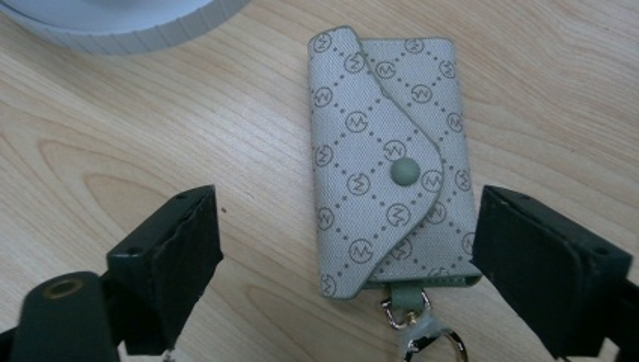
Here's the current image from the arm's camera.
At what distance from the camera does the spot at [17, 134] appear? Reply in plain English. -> The depth at the spot at [17, 134] is 15.2 cm.
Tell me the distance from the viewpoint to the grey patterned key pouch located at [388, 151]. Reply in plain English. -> The range from the camera to the grey patterned key pouch located at [388, 151] is 12.3 cm.
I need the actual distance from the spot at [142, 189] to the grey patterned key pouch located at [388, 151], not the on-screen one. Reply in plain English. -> distance from the spot at [142, 189] to the grey patterned key pouch located at [388, 151] is roughly 10.9 cm
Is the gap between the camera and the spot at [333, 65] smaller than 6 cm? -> No
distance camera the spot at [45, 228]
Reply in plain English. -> Relative to the camera, the spot at [45, 228] sits at a depth of 14.4 cm.
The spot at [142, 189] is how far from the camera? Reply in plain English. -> From where the picture was taken, the spot at [142, 189] is about 14.7 cm away.
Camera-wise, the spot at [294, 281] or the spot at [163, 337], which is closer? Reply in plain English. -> In this photo, of the spot at [294, 281] and the spot at [163, 337], the one closer to the camera is the spot at [163, 337].
